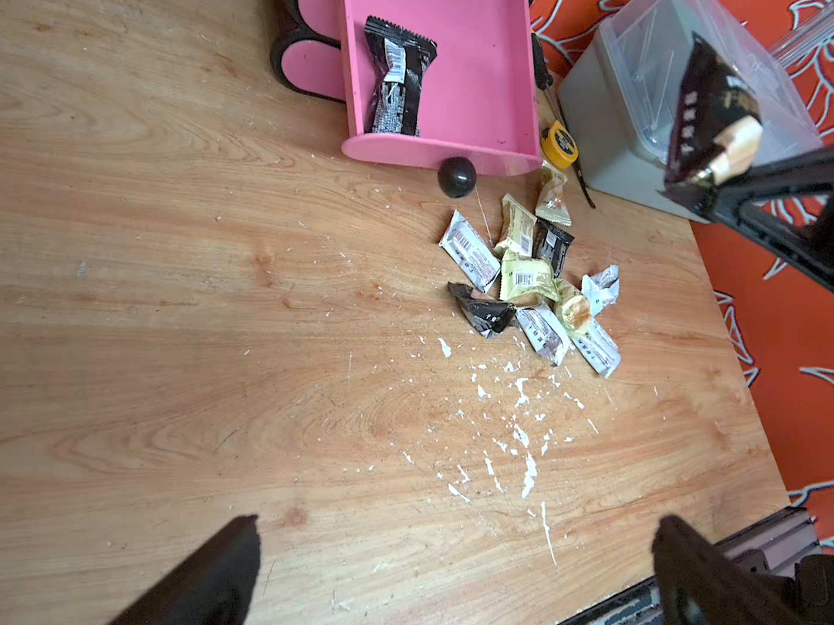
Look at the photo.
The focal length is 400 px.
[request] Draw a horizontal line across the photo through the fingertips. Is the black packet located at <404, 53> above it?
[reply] yes
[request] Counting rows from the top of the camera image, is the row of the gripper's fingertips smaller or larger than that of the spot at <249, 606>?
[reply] smaller
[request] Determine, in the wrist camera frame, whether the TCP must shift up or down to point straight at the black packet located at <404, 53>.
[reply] up
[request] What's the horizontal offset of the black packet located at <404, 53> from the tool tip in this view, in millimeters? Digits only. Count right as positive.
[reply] -38
